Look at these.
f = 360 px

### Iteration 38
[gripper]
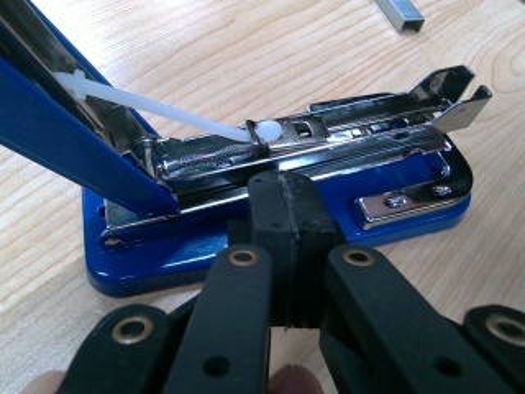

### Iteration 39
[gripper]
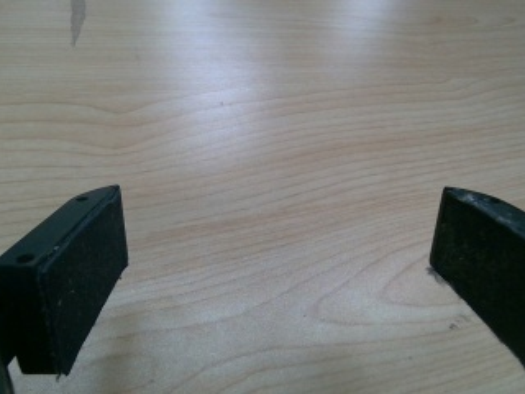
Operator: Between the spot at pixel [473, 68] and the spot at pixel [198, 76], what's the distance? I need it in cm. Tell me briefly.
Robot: It comes to 20.9 centimetres.
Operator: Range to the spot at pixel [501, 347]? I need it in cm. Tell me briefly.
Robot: Looks like 12.8 centimetres.
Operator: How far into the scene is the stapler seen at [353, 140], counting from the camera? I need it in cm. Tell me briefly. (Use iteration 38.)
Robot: The depth is 11.4 centimetres.
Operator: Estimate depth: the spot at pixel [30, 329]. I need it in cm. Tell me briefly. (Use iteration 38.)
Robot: About 9.9 centimetres.
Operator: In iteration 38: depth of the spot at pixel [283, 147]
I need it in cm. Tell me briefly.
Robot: Its depth is about 9.8 centimetres.
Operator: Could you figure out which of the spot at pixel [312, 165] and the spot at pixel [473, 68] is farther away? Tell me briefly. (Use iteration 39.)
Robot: My answer is the spot at pixel [473, 68].
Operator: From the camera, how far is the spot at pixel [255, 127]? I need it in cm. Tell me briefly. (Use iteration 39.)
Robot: 18.1 centimetres.
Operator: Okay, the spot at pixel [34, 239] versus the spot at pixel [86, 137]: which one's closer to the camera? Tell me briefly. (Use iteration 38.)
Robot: It looks like the spot at pixel [86, 137] is nearer.
